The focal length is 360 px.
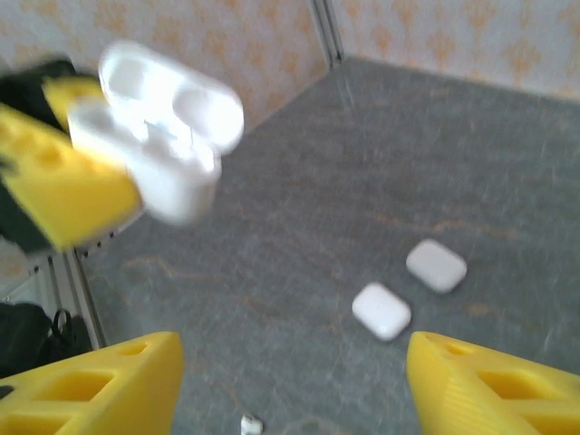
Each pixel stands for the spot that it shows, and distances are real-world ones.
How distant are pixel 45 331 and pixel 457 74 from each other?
29.03 inches

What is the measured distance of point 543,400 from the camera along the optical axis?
0.198ft

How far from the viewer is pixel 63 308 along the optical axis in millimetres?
574

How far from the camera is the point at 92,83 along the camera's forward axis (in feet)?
0.52

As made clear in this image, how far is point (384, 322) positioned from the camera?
361mm

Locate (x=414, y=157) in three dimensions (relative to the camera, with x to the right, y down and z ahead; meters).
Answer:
(0.180, -0.085, 0.526)

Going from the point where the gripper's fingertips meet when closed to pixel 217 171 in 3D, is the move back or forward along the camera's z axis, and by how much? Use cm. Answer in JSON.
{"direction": "forward", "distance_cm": 3.6}

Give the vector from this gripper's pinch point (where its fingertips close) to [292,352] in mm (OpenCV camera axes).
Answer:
(-2, 119, 302)

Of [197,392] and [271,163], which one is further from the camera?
[271,163]

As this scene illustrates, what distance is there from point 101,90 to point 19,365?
1.238ft

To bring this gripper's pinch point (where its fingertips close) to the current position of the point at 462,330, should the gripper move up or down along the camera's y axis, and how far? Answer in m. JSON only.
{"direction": "down", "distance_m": 0.080}

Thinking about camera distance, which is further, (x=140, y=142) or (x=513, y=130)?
(x=513, y=130)

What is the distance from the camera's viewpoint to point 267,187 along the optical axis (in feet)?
1.97

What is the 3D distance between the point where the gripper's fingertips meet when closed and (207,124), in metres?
0.09

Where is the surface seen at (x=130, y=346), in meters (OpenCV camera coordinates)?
(-0.037, 0.030, 0.081)

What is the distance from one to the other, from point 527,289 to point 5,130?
42.1 centimetres

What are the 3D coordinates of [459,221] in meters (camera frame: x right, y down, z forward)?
(0.202, 0.009, 0.429)

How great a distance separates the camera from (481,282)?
0.37 metres

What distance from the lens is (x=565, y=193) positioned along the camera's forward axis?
1.328 feet

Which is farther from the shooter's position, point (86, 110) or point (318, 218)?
point (318, 218)

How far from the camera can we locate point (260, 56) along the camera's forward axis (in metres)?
0.77

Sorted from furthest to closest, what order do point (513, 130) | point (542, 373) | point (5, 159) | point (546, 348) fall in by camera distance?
point (513, 130)
point (546, 348)
point (5, 159)
point (542, 373)

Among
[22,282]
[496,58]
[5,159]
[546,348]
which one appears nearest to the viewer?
[5,159]

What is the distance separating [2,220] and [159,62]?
8.7 centimetres

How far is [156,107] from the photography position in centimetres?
13.4

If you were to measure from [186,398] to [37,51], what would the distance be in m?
0.56

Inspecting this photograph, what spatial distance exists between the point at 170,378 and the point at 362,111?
2.050 ft
